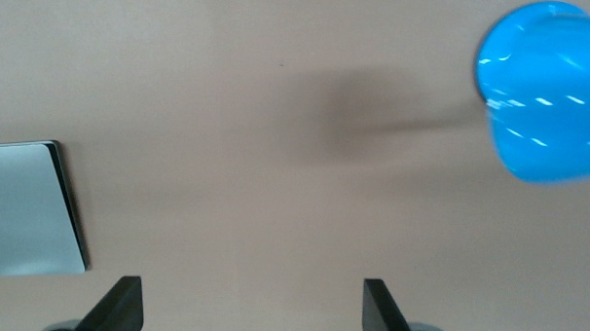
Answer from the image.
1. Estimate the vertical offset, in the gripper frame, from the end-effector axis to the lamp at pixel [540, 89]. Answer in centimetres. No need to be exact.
Move the gripper 9 centimetres up.
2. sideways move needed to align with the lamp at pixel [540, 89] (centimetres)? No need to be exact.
Maybe 18 centimetres to the right.
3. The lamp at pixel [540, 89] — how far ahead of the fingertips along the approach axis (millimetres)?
83 millimetres forward.
